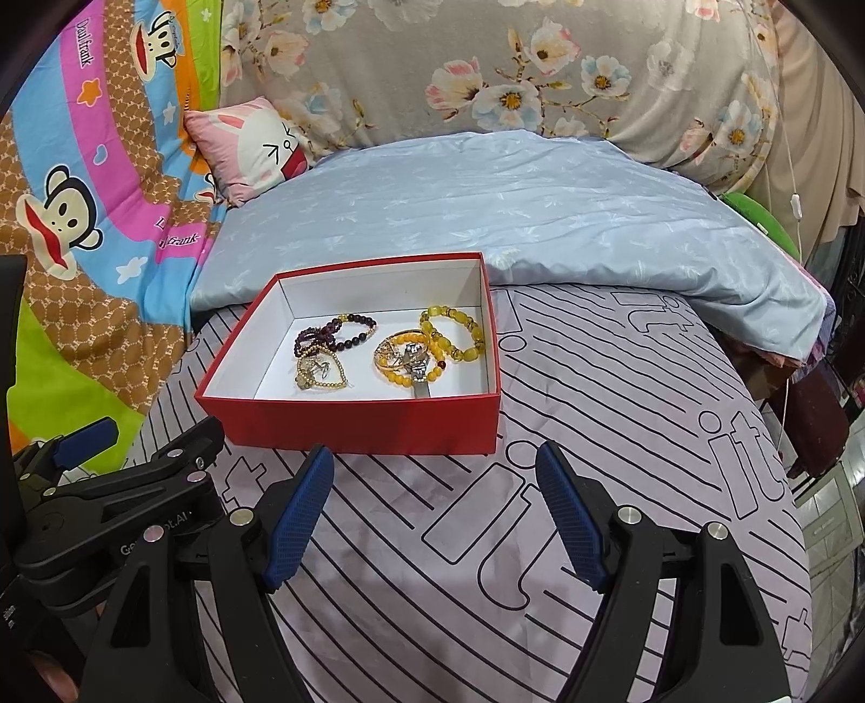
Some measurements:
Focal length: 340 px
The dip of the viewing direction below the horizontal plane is 44 deg.
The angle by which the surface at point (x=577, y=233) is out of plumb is 87 deg.
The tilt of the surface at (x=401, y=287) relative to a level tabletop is 85 deg.
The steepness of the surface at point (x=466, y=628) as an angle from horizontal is 0 deg.
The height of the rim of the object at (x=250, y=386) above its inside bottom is 63mm.
